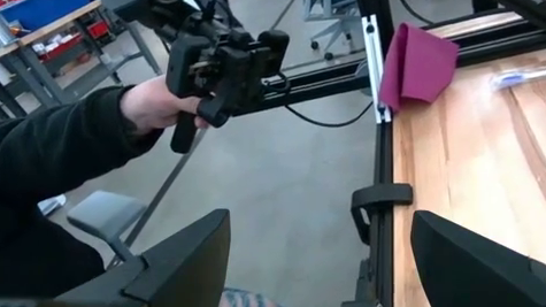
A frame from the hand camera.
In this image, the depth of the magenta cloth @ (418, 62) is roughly 47.0 centimetres.
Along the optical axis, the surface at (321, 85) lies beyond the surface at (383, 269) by 29.1 centimetres.
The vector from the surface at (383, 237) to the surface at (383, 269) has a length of 3.7 centimetres.
